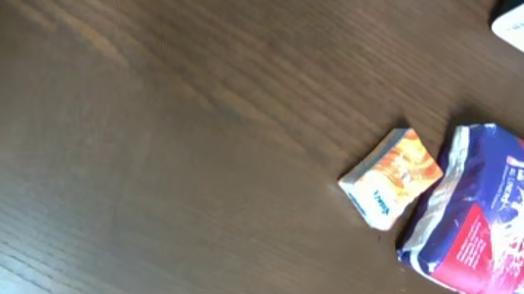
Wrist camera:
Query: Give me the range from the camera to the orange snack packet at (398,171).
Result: 0.384 m
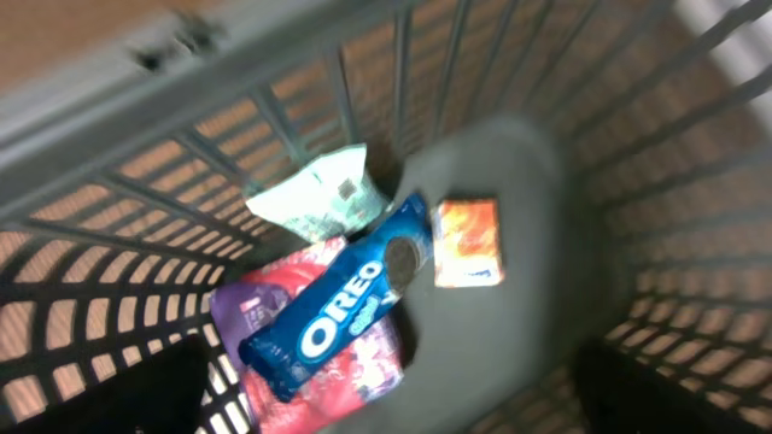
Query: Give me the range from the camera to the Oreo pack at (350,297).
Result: 0.296 m
